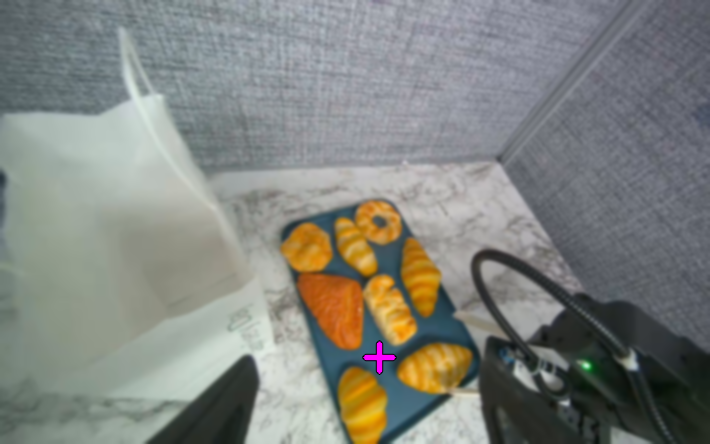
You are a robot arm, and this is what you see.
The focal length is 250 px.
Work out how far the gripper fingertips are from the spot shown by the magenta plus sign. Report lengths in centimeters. 35.9
